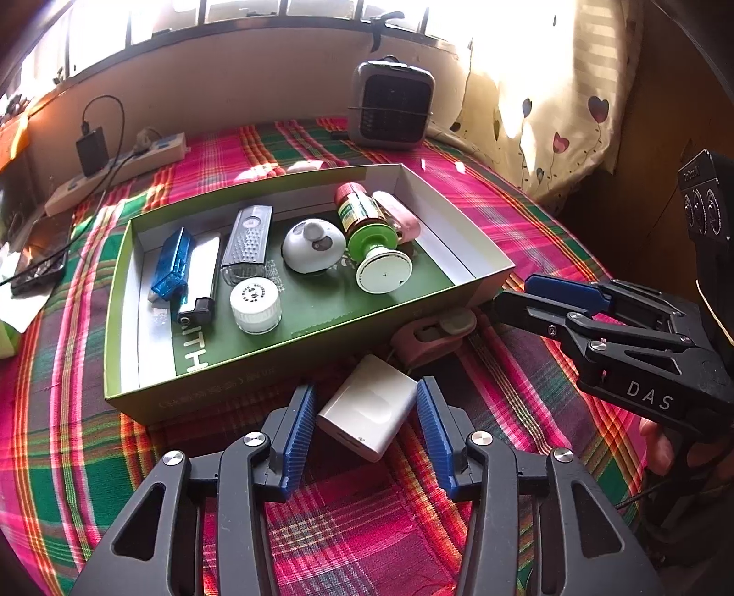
Operator: Tell me how far into the scene the surface at <514, 168> sits, measured from the camera. (in metres) Round it.
Robot: 0.47 m
Operator: Tell me how far into the scene the surface at <391, 72> sits, measured from the camera. (in metres) Round it.
Robot: 0.27 m
Operator: Tell me how far into the scene the surface at <214, 435> sits, measured from the camera. (in metres) Round it.
Robot: 0.11 m
Operator: Tell me how far into the scene the surface at <516, 266> sits, measured from the camera. (in metres) Round it.
Robot: 0.23 m
Operator: Tell me how far into the scene the surface at <500, 259> sits, measured from the camera. (in metres) Round it.
Robot: 0.18 m
Operator: Tell me how far into the scene the surface at <372, 522> sits, measured from the camera. (in metres) Round it.
Robot: 0.10 m
Operator: Quick one: depth of the surface at <271, 250> (metres)? Round it.
Robot: 0.19 m
